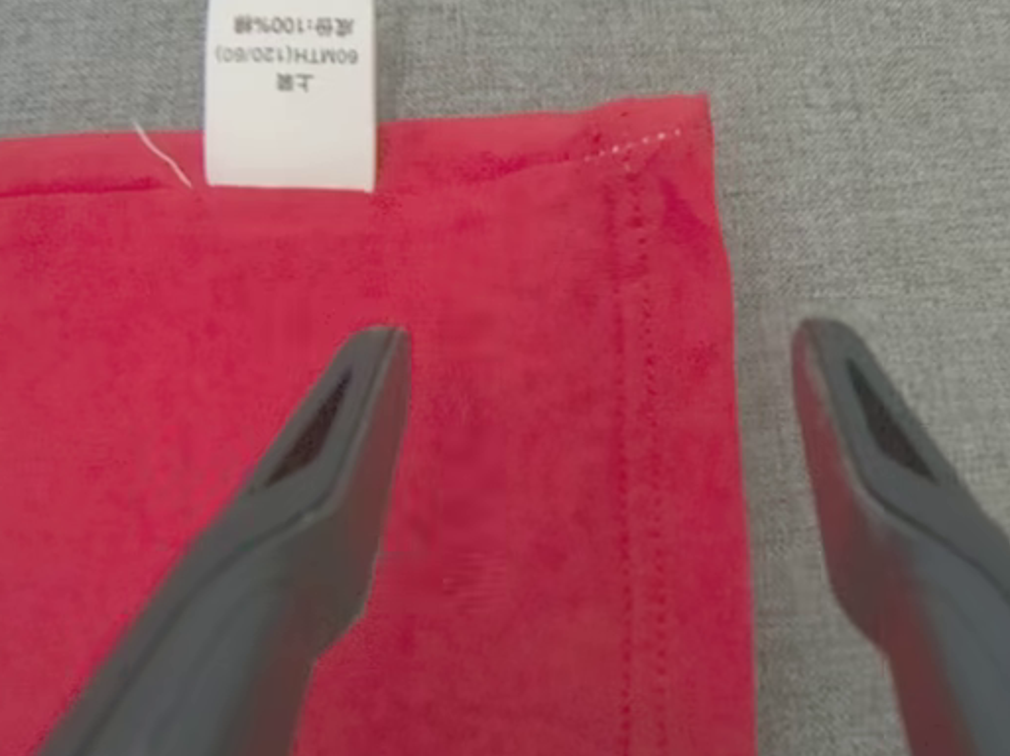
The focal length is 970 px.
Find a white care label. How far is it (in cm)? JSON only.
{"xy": [294, 28], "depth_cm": 15.4}
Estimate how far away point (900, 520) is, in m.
0.082
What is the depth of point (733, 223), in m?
0.164
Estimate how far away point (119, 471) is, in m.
0.151
